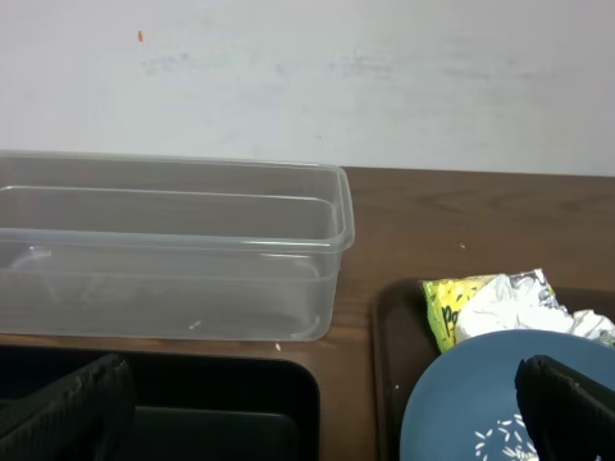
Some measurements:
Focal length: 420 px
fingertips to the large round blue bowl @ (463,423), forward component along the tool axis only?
106 millimeters
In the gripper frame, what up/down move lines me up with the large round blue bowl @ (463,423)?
down by 145 millimeters
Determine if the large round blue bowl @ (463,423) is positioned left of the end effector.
no
